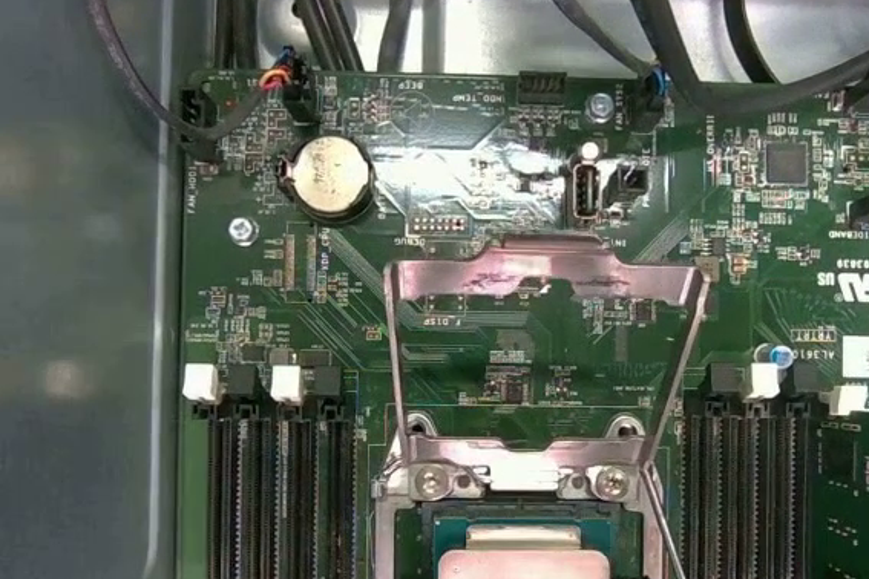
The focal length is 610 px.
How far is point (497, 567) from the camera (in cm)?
14.7
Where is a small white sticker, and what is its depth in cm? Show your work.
Position in the image: (863, 353)
Endpoints: (865, 336), (865, 377)
Apparent size = 377 - 336 = 41 px
True size: about 1.1 cm
Distance from the camera = focal length * true size / apparent size = 610 * 1.1 / 41 = 16.4 cm
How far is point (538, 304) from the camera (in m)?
0.164
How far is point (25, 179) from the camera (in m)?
0.109
